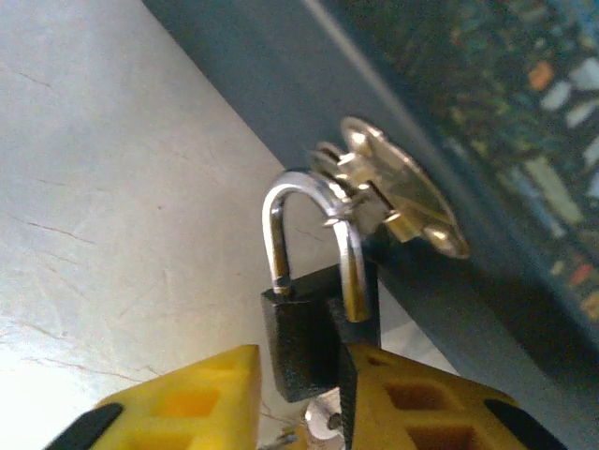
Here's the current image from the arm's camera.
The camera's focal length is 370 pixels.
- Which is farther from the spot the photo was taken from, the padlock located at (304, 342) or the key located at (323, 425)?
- Looks like the key.
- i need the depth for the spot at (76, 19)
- Approximately 98 mm.
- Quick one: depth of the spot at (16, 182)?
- It's about 95 mm away.
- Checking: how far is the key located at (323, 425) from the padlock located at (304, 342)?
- That's roughly 40 mm.
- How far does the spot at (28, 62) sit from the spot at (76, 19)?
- I'd say 17 mm.
